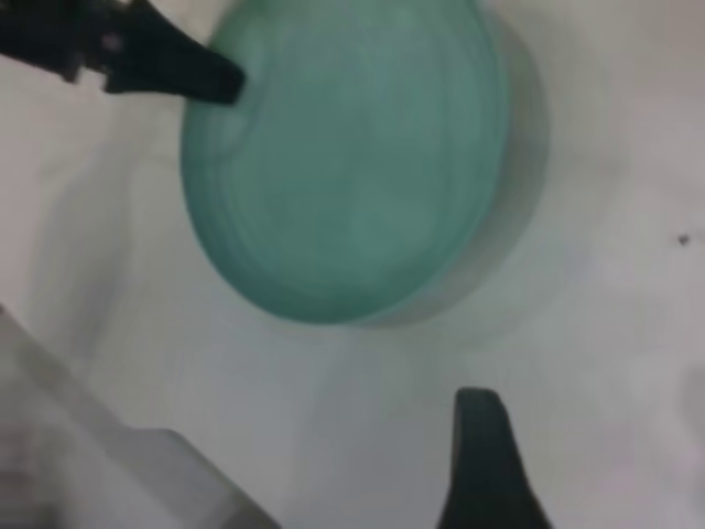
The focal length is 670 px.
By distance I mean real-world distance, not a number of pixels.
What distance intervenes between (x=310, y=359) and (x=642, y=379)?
0.184 meters

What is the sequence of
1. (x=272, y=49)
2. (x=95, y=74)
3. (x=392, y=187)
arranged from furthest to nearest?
(x=95, y=74) → (x=272, y=49) → (x=392, y=187)

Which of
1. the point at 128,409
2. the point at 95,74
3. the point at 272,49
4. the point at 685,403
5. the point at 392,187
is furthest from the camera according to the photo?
the point at 95,74

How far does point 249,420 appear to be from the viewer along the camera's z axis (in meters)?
0.422

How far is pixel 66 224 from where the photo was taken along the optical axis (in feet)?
1.873

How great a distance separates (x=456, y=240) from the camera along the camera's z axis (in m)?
0.323

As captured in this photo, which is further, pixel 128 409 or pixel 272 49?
pixel 128 409

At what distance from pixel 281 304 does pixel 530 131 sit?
16.0cm

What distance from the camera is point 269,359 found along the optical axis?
16.45 inches

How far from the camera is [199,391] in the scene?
17.79 inches

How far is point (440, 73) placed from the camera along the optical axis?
347 mm

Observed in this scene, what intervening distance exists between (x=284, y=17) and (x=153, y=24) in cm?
8.3

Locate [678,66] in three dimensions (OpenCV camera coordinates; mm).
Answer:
(147, -90, 300)

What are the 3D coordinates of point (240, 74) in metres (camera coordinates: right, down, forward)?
(-0.065, -0.120, 0.413)

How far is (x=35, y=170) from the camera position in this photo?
0.611 meters

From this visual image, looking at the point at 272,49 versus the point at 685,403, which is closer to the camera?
the point at 685,403

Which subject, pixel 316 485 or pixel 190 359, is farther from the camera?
pixel 190 359

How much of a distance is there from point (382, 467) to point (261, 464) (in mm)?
88

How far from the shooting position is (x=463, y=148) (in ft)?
1.091

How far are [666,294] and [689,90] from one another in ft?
0.296

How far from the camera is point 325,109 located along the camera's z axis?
39.1 centimetres

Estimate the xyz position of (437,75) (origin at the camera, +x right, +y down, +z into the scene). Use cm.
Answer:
(4.7, -10.1, 34.8)

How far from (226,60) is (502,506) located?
14.45 inches
